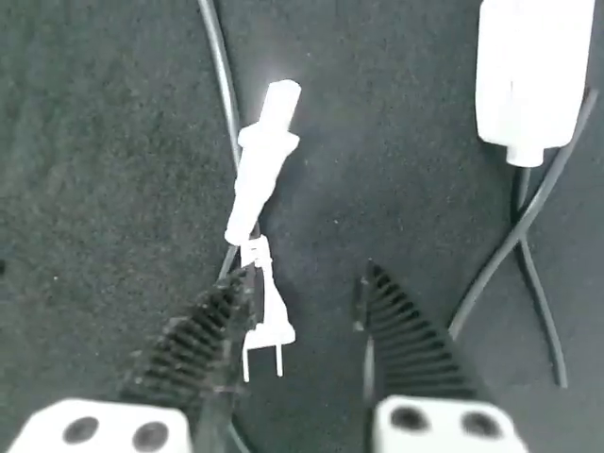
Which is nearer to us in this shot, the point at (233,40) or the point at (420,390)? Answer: the point at (420,390)
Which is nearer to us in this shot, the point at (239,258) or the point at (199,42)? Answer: the point at (199,42)
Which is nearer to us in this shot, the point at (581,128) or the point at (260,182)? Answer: the point at (260,182)
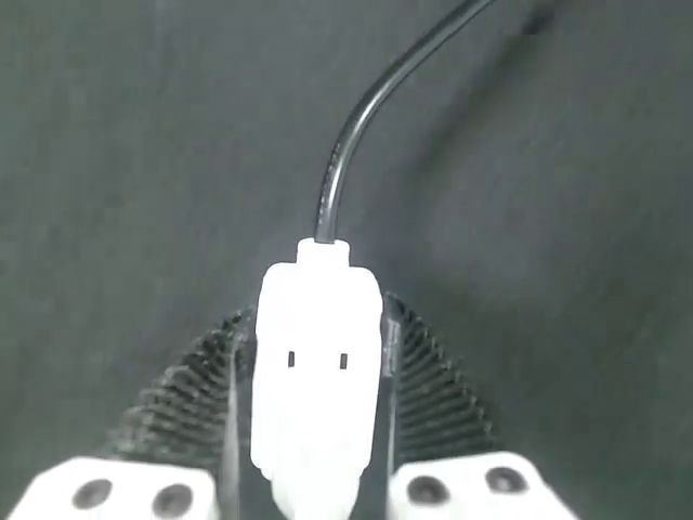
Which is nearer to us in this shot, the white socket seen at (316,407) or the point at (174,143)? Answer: the white socket seen at (316,407)
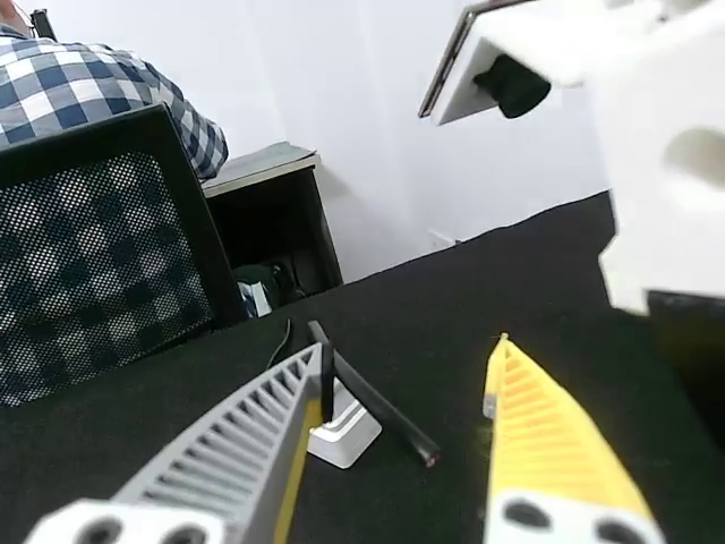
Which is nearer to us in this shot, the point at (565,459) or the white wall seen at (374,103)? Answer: the point at (565,459)
